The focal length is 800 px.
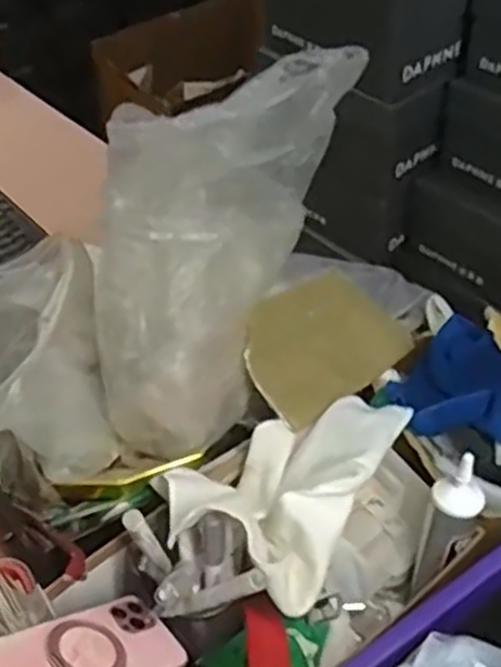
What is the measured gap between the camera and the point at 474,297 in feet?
2.777

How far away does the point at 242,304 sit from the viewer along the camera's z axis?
655 millimetres

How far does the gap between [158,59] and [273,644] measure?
1.768 m

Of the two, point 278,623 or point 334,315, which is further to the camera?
point 334,315

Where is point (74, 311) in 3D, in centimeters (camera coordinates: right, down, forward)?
(-15.4, -1.8, 69.0)

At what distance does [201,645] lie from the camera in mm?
626

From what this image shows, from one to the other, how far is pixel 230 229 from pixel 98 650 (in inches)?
12.92

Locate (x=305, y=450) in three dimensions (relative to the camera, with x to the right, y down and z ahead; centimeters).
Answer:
(4.5, 9.8, 65.8)

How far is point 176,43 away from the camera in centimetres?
209.3

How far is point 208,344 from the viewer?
2.070 feet

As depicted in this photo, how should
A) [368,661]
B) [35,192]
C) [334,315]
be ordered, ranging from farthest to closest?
[35,192] > [334,315] > [368,661]

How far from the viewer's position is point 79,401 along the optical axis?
2.247 feet

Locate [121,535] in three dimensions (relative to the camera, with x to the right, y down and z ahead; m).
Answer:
(-0.103, 0.162, 0.622)

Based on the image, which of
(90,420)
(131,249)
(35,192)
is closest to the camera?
(131,249)

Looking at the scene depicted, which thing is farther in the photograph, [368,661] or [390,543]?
[390,543]

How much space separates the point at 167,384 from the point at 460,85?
39.3 centimetres

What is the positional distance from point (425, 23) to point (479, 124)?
0.366 ft

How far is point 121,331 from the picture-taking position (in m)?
0.628

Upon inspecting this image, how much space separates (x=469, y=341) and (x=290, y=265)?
18.0 cm

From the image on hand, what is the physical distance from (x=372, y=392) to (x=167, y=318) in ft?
0.669

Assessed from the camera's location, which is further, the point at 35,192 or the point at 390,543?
the point at 35,192

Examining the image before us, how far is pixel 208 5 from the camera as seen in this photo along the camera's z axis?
2.111 metres

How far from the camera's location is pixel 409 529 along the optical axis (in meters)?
0.652
